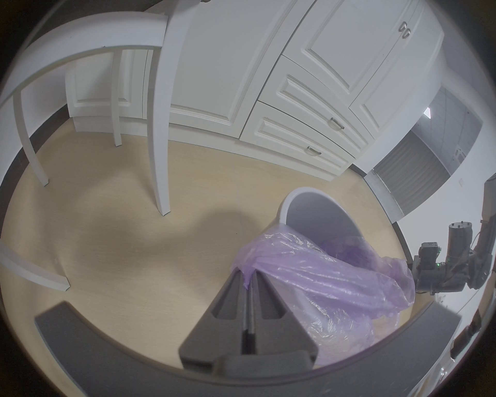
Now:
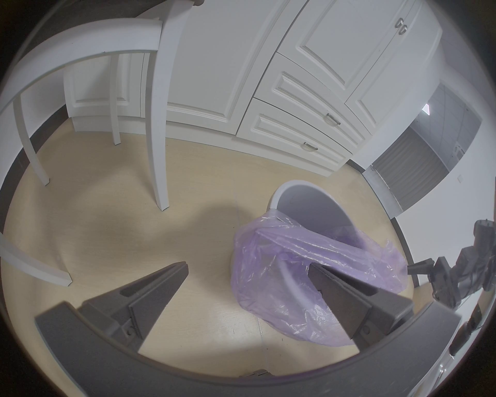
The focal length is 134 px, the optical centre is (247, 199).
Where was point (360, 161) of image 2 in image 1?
[362, 165]
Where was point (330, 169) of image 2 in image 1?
[333, 174]
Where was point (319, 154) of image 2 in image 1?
[322, 158]
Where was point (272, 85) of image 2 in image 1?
[276, 89]
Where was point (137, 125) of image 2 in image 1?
[139, 126]
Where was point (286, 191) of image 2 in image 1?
[294, 199]
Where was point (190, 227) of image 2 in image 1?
[191, 232]
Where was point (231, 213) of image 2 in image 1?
[234, 218]
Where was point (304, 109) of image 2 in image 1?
[309, 113]
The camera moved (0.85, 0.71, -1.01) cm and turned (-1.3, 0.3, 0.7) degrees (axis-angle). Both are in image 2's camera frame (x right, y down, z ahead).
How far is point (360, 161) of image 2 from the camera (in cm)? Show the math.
In image 1: (362, 165)
Lens distortion: too large to triangulate
Depth: about 166.4 cm
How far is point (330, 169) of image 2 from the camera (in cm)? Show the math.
In image 1: (333, 174)
Lens distortion: too large to triangulate
Depth: about 86.6 cm
